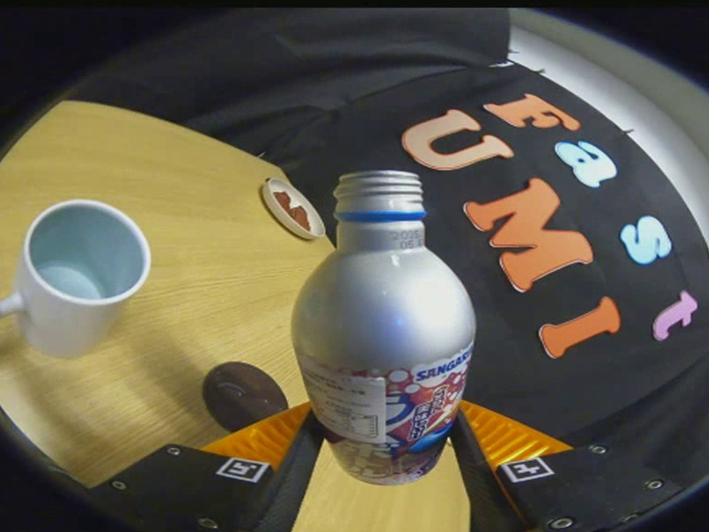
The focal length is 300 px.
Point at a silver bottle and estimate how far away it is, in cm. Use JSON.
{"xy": [382, 325], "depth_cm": 8.7}
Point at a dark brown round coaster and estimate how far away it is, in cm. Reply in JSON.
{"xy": [243, 393], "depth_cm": 25.6}
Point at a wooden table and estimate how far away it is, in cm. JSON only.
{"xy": [188, 261], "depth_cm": 28.6}
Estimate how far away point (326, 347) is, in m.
0.092
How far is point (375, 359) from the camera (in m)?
0.088
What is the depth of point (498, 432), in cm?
10.6
